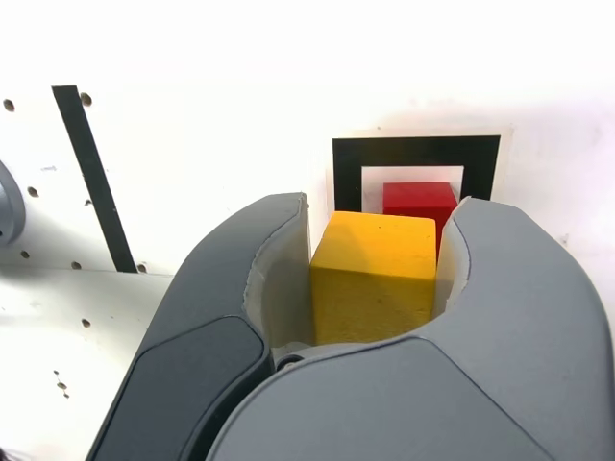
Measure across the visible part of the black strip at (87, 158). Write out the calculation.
Physical size ≈ 14.8 cm
Edge pixels: (63, 86), (125, 272)
Apparent size = √((125 − 63)² + (272 − 86)²) = 196 px
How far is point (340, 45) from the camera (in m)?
0.210
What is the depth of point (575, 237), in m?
0.233
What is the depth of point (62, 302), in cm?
35.0
